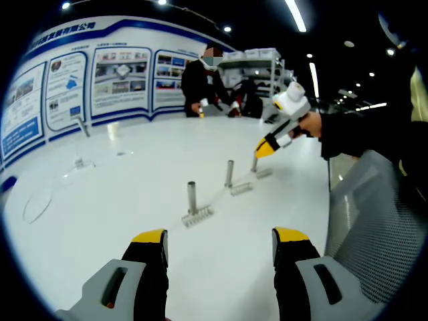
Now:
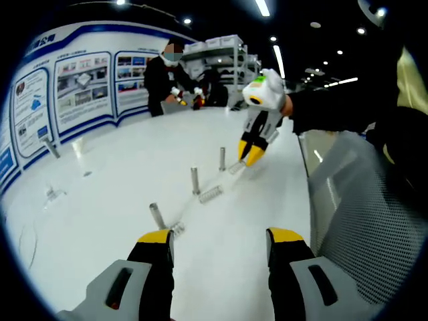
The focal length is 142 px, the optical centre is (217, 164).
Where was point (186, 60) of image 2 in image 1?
[225, 68]
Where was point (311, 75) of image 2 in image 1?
[344, 97]
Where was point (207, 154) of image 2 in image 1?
[240, 156]
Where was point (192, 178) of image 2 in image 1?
[227, 171]
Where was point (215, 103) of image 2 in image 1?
[250, 114]
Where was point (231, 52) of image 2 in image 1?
[269, 65]
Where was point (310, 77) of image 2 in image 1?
[343, 99]
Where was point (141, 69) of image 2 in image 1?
[180, 70]
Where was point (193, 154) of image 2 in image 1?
[227, 154]
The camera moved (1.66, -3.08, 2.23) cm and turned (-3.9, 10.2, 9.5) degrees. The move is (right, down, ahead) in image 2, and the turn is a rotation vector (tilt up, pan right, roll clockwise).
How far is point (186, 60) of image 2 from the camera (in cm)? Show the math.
Same point in image 1: (225, 68)
Lens distortion: too large to triangulate
Estimated depth ~ 242.7 cm
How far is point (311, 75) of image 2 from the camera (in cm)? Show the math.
Same point in image 1: (344, 97)
Lens distortion: too large to triangulate
Estimated depth ~ 308.4 cm
